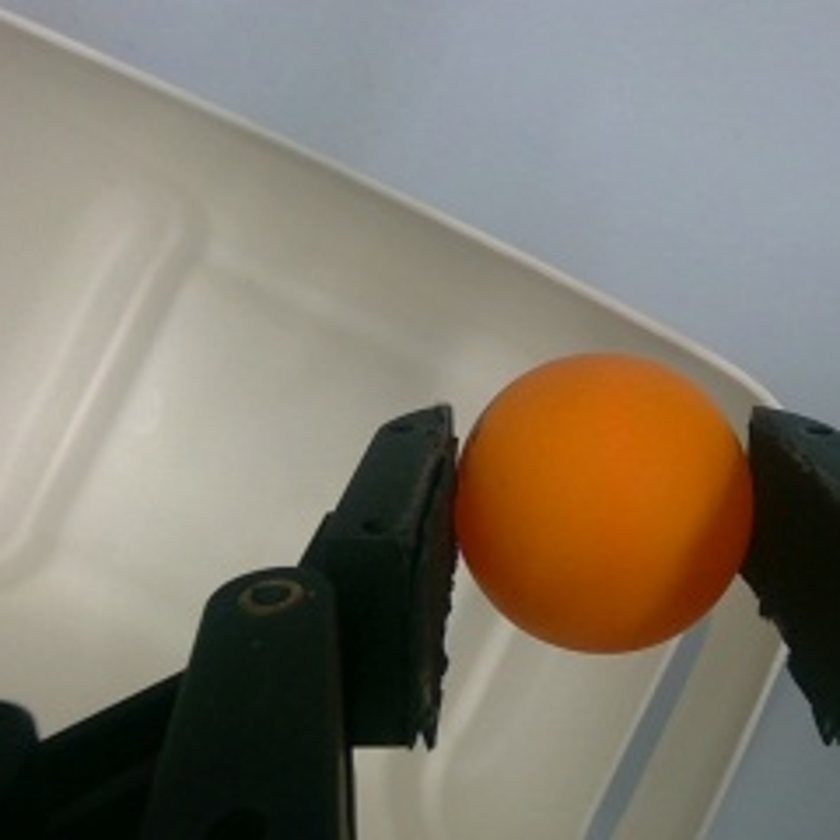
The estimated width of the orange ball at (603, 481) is 35 mm.
